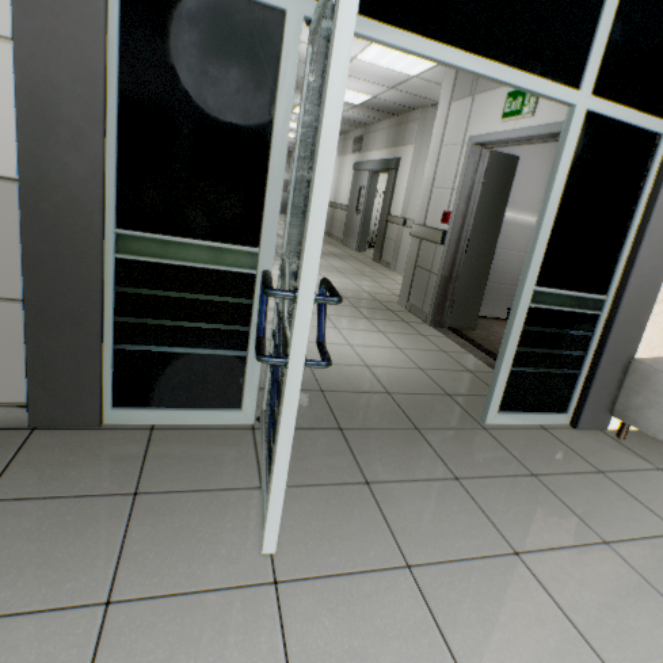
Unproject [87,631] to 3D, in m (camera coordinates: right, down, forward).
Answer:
(-0.68, 0.84, 1.27)

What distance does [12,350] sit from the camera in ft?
6.71

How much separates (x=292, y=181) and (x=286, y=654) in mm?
1848

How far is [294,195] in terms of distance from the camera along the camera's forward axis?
1.98 m

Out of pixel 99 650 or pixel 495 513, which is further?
pixel 495 513

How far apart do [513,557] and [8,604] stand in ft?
5.68

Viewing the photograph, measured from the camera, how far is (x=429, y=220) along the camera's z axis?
17.9ft

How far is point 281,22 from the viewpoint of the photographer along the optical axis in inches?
74.5

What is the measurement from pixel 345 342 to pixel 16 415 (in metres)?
2.55

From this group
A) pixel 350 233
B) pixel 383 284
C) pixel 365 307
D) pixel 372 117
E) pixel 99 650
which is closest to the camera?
pixel 99 650

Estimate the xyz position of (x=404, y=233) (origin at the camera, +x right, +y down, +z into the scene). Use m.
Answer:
(1.58, -2.06, 9.06)

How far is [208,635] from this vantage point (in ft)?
4.25

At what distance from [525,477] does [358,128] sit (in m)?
12.0

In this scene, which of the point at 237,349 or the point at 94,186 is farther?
the point at 237,349

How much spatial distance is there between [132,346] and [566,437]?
8.99 feet

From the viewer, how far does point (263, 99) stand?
197 cm

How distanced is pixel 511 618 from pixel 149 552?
1273mm

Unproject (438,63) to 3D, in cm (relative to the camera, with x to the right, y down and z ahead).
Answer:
(53, -132, 210)

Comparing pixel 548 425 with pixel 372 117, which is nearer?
pixel 548 425

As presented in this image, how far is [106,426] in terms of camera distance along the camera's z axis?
7.35 ft

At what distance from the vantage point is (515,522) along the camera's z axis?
6.39 feet

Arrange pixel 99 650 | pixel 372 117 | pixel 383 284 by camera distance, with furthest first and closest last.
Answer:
1. pixel 372 117
2. pixel 383 284
3. pixel 99 650

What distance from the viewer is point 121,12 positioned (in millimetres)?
1767
